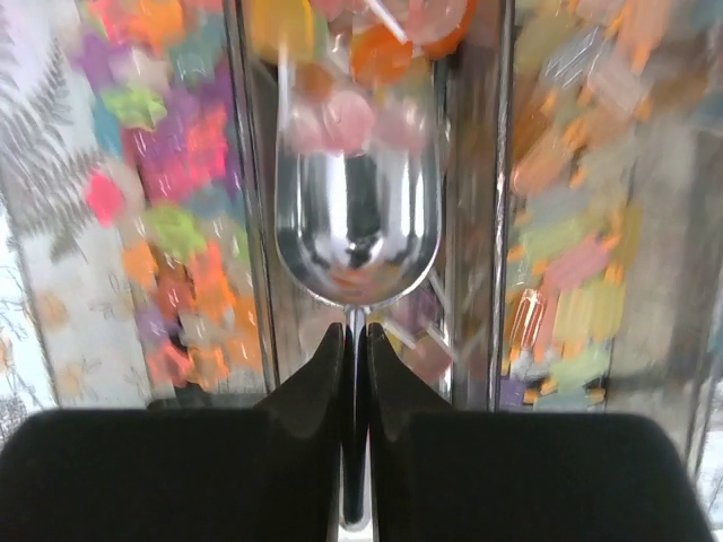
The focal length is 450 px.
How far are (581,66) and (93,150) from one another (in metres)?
0.216

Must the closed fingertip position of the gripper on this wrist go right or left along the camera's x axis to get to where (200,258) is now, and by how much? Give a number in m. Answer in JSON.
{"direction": "left", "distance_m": 0.074}

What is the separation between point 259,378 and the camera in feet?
0.739

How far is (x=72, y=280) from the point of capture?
0.208 meters

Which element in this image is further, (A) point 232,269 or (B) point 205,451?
(A) point 232,269

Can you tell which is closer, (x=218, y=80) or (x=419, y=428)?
(x=419, y=428)

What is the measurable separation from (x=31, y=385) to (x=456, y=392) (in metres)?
0.216

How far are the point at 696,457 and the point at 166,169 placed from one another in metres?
0.312

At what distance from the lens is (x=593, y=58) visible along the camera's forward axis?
0.188m

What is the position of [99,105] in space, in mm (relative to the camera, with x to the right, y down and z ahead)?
(-112, -73, 188)

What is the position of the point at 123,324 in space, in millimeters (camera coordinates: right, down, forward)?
(-116, 24, 214)

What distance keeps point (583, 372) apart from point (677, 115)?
0.419 ft

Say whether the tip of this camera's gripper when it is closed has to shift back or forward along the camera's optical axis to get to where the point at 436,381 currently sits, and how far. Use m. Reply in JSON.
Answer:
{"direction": "forward", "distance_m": 0.077}

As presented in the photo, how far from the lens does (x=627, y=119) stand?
0.641 ft

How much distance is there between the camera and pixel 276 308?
218 mm

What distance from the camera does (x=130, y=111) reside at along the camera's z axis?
7.43 inches

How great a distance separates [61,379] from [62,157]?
110 mm

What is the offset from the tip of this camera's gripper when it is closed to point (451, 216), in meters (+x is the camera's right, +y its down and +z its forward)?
(0.042, -0.046, 0.054)

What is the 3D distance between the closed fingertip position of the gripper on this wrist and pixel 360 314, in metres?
0.025

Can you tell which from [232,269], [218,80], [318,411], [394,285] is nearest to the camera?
[318,411]

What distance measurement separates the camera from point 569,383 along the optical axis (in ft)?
0.749

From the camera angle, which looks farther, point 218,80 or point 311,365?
point 218,80

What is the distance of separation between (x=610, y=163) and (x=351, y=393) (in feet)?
0.559

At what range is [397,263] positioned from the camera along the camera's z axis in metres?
0.125

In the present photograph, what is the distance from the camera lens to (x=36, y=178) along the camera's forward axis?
0.196 m

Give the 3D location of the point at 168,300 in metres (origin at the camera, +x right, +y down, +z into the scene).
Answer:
(-0.093, 0.012, 0.213)

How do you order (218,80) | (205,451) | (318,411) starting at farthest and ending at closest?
(218,80) → (318,411) → (205,451)
